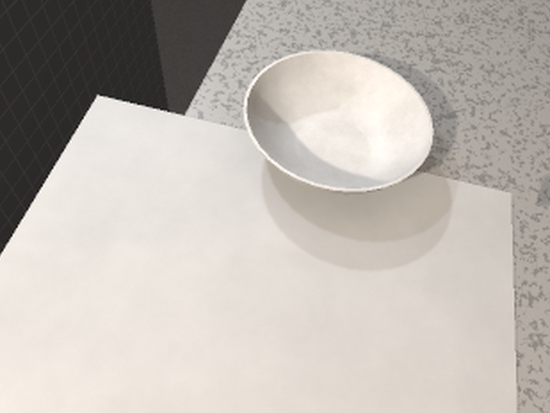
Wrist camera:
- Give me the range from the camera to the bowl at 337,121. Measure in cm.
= 50.3
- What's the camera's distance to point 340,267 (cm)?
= 41.0
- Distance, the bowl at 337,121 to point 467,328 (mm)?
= 239
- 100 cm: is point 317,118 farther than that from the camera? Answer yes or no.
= no
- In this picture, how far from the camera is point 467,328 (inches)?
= 15.1
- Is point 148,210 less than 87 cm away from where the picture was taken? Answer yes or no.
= yes
